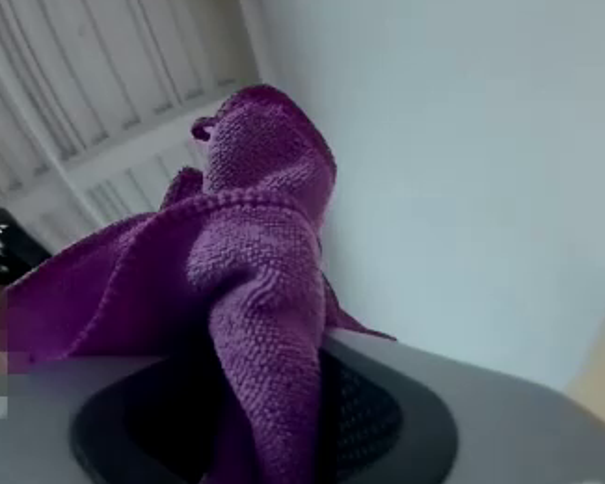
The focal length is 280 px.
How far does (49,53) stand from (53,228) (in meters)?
1.256

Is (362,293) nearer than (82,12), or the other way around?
(82,12)

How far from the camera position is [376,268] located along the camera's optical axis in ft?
6.366

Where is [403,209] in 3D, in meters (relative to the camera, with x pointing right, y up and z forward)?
(0.479, 0.146, 1.312)

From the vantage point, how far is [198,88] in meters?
1.638

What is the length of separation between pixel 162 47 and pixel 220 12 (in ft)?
1.443

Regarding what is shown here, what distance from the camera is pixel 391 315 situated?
216.7 cm

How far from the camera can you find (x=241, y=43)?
141.6 cm

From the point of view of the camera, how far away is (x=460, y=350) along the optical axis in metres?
1.555

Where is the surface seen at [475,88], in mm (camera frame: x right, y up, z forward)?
(500, 410, 661)

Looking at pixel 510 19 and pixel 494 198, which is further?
pixel 494 198

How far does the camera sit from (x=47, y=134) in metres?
1.286

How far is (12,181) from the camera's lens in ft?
4.309

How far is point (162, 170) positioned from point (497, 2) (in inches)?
81.70

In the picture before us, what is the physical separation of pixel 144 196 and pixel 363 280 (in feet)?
5.991

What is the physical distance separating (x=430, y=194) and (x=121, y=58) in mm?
1858

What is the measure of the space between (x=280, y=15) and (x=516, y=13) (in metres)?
1.136

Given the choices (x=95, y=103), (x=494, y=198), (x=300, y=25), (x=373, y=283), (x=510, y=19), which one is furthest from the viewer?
(x=373, y=283)

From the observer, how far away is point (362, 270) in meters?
2.194

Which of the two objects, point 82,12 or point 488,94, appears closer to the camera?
point 488,94

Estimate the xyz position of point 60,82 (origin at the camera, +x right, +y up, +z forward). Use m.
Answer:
(-1.446, 0.899, 1.158)

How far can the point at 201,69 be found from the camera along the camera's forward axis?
157.2cm

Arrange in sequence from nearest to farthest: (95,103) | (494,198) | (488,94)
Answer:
(488,94) < (494,198) < (95,103)
